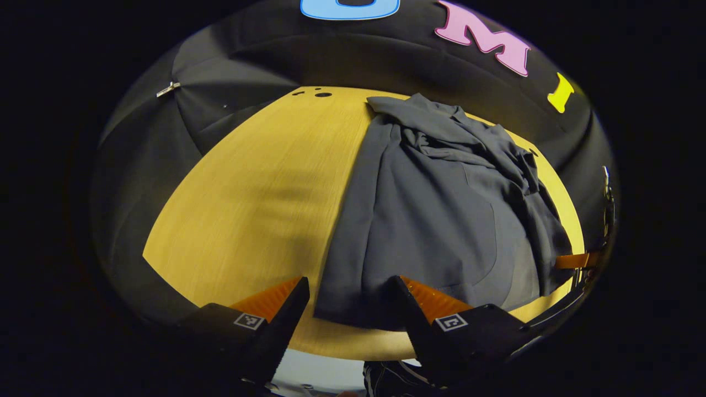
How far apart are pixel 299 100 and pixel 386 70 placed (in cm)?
29.9

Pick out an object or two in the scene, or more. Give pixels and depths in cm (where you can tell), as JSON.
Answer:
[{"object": "metal clip", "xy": [168, 88]}, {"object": "yellow wooden table", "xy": [259, 193], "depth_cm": 20.4}, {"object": "dark grey garment", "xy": [441, 209], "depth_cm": 18.9}]

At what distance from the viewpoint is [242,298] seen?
12.1cm

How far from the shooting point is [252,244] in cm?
16.1

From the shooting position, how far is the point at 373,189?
8.11 inches

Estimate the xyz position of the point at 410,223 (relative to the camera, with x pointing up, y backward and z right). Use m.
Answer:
(-0.024, -0.180, 0.062)

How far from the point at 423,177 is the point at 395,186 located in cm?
4.7

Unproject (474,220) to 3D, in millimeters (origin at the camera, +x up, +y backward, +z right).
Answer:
(-24, -176, 146)

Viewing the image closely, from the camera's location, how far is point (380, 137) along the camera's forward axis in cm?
27.3

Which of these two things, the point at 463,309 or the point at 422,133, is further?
the point at 422,133

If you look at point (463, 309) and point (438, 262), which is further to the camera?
point (438, 262)

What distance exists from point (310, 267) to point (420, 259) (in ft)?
0.345

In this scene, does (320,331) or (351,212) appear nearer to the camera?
(320,331)

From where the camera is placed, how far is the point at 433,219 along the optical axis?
181mm

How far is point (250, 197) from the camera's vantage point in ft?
0.654

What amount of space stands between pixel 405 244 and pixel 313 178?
145mm

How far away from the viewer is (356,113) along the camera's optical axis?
364mm

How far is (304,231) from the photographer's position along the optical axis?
0.175 meters
